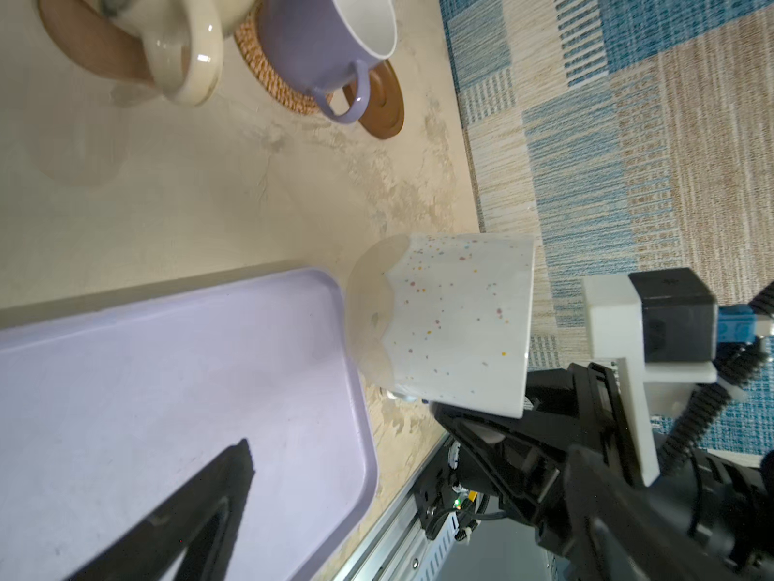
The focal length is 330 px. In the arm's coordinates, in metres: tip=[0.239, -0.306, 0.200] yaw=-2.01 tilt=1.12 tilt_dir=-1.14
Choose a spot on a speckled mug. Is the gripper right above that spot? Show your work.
Speckled mug: pixel (440, 291)
Where the gripper would land: (164, 428)
Gap right in the picture ≈ 0.044 m
Gap up in the picture ≈ 0.061 m
Picture right, in the arm's axes = (cos(yaw), sin(yaw)) = (cos(-2.01), sin(-2.01)) = (-0.425, -0.905)
Picture up, in the arm's axes = (-sin(yaw), cos(yaw)) = (0.905, -0.425)
Move = gap right × picture right + gap up × picture up = 0.044 × (-0.425, -0.905) + 0.061 × (0.905, -0.425) = (0.037, -0.066) m
Target = tip + move = (0.239, -0.306) + (0.037, -0.066) = (0.276, -0.372) m
Length of the move = √(0.037² + (-0.066)²) = 0.076 m
Lined up (within 0.02 m)? 0.076 ≥ 0.02, so no
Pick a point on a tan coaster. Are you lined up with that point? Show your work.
Tan coaster: pixel (298, 101)
Where the gripper would land: (164, 428)
Gap right in the picture ≈ 0.056 m
Gap up in the picture ≈ 0.260 m
Picture right, in the arm's axes = (cos(yaw), sin(yaw)) = (cos(-2.01), sin(-2.01)) = (-0.425, -0.905)
Picture up, in the arm's axes = (-sin(yaw), cos(yaw)) = (0.905, -0.425)
Move = gap right × picture right + gap up × picture up = 0.056 × (-0.425, -0.905) + 0.260 × (0.905, -0.425) = (0.212, -0.161) m
Target = tip + move = (0.239, -0.306) + (0.212, -0.161) = (0.451, -0.467) m
Length of the move = √(0.212² + (-0.161)²) = 0.266 m
Lined up (within 0.02 m)? 0.266 ≥ 0.02, so no
